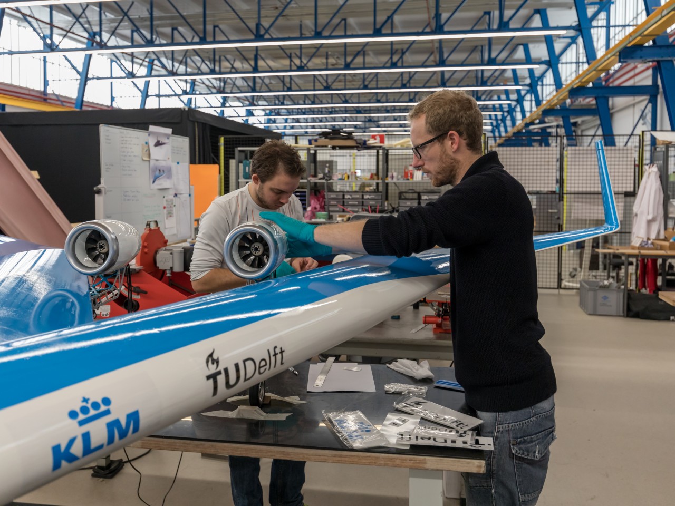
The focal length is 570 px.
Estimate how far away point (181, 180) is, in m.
7.12
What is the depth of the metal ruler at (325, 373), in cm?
229.2
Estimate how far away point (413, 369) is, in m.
2.37
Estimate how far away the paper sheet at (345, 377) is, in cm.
225.6
